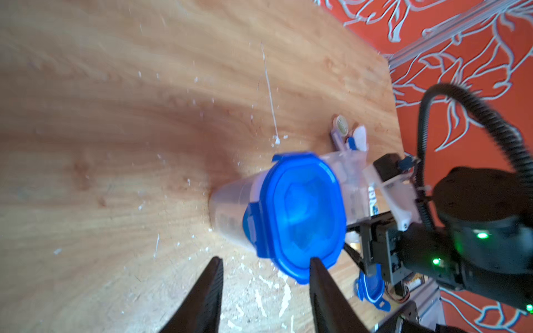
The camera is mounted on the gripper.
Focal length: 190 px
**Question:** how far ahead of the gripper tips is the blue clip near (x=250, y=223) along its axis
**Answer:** about 3.7 cm

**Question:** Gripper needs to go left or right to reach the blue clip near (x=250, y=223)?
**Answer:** left

